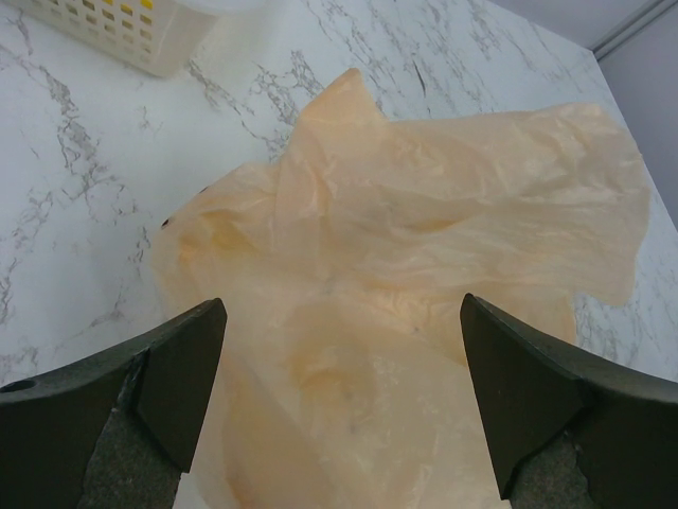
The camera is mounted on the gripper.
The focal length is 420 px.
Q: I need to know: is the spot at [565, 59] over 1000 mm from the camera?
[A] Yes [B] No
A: [B]
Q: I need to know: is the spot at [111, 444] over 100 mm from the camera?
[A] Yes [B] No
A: [B]
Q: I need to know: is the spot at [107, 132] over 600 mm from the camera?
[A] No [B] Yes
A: [A]
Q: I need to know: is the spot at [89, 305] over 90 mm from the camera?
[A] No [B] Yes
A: [B]
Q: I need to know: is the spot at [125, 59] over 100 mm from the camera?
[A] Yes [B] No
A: [A]
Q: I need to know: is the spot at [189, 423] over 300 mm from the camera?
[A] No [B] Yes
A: [A]
